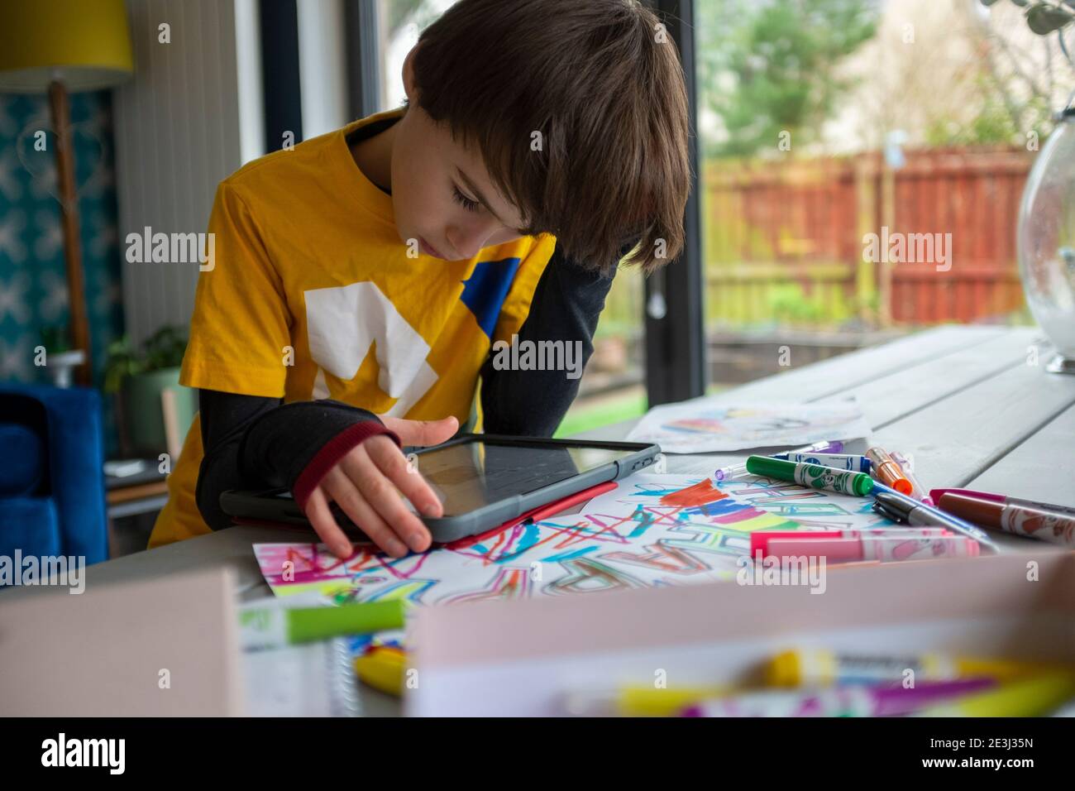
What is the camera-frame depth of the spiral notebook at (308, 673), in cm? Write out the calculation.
Edge pixels: (242, 685), (356, 678)
Actual size parallel to the image plane ≈ 4.1 cm
Apparent size = √((356 - 242)² + (685 - 678)²) = 114 px
Focal length ≈ 960 px
Depth = focal length × actual size / apparent size = 960 × 4.1 / 114 = 34.5 cm
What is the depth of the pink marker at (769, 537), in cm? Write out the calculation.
Edge pixels: (751, 554), (953, 532)
Actual size parallel to the image plane ≈ 10.6 cm
Apparent size = √((953 - 751)² + (554 - 532)²) = 203 px
Depth = focal length × actual size / apparent size = 960 × 10.6 / 203 = 50.1 cm
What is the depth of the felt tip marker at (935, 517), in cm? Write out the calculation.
Edge pixels: (873, 494), (998, 549)
Actual size parallel to the image plane ≈ 7.6 cm
Apparent size = √((998 - 873)² + (549 - 494)²) = 137 px
Depth = focal length × actual size / apparent size = 960 × 7.6 / 137 = 53.3 cm
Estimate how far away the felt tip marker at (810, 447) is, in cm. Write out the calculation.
Edge pixels: (711, 477), (843, 444)
Actual size parallel to the image plane ≈ 10.6 cm
Apparent size = √((843 - 711)² + (477 - 444)²) = 136 px
Depth = focal length × actual size / apparent size = 960 × 10.6 / 136 = 74.8 cm
